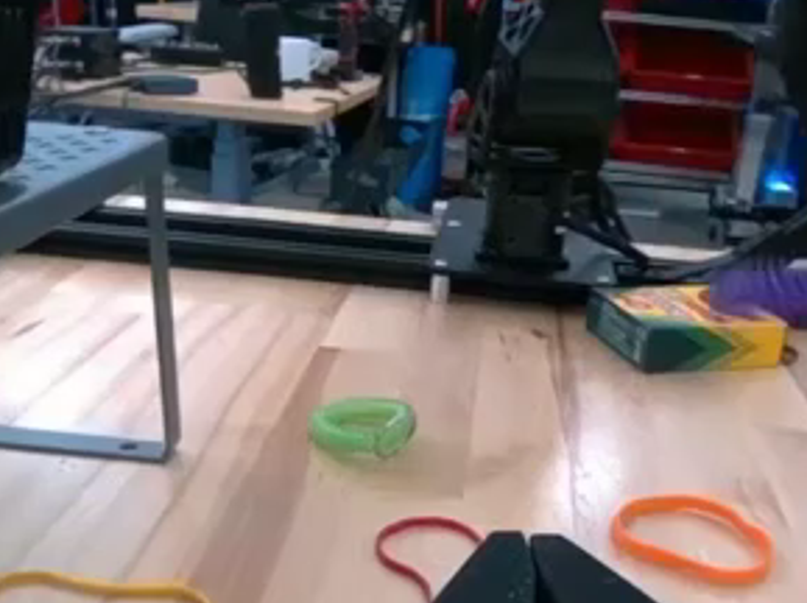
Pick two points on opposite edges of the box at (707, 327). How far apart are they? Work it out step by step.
True span ≈ 11.5 cm
Opposite edges: (590, 331), (786, 325)
Apparent span = √((786 − 590)² + (331 − 325)²) = 196 px
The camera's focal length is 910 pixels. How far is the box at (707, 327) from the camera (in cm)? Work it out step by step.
Distance = focal length × true span ÷ apparent span = 910 × 11.5 ÷ 196 = 53.4 cm
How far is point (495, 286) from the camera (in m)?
0.618
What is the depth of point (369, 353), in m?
0.516
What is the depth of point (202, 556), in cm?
33.3
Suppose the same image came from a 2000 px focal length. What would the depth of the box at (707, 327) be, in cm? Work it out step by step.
Distance = focal length × true span ÷ apparent span = 2000 × 11.5 ÷ 196 = 117.3 cm
